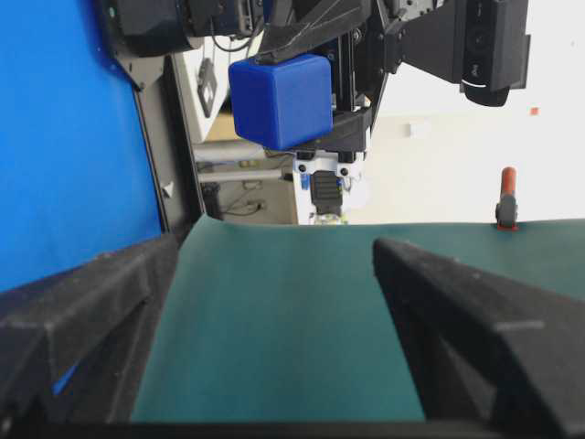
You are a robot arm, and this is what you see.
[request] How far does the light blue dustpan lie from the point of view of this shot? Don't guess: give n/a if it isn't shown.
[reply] n/a
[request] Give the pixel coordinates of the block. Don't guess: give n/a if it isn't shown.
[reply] <279, 101>
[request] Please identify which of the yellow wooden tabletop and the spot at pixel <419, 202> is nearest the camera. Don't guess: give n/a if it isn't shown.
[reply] n/a
